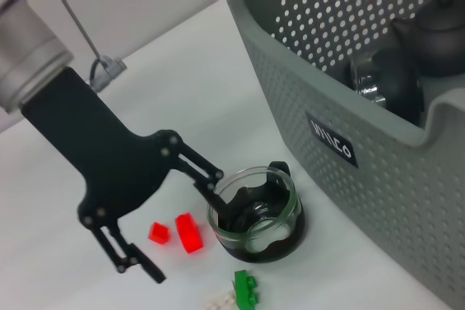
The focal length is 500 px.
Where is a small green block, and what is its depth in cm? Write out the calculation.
Position in the image: (245, 291)
Endpoints: (234, 293), (255, 291)
Apparent span = √((255 − 234)² + (293 − 291)²) = 21 px
True span ≈ 1.7 cm
Distance from the camera = focal length × true span ÷ apparent span = 500 × 1.7 ÷ 21 = 40.5 cm
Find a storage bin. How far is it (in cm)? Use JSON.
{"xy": [399, 173], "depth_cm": 26.4}
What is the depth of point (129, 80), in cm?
73.3
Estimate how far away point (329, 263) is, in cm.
38.3
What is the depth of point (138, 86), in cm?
70.8
